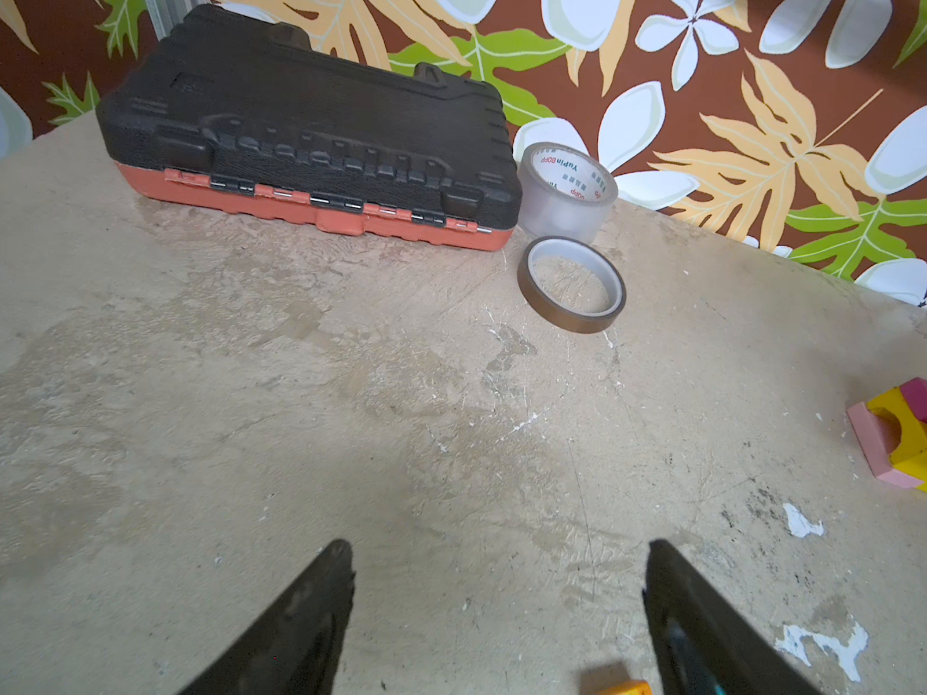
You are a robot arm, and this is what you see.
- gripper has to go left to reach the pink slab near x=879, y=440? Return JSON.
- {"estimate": false}
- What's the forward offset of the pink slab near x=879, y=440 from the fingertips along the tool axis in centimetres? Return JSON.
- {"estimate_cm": 18.0}
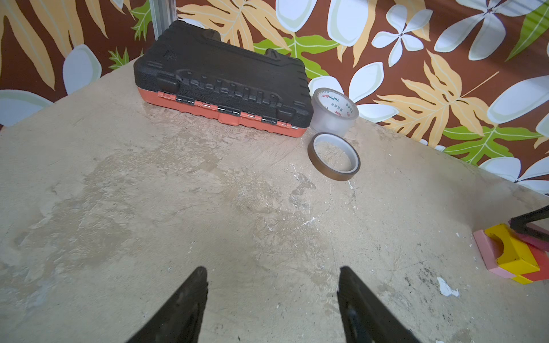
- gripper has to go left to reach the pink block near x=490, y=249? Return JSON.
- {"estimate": false}
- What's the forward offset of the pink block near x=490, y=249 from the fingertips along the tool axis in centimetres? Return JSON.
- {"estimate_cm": 14.7}
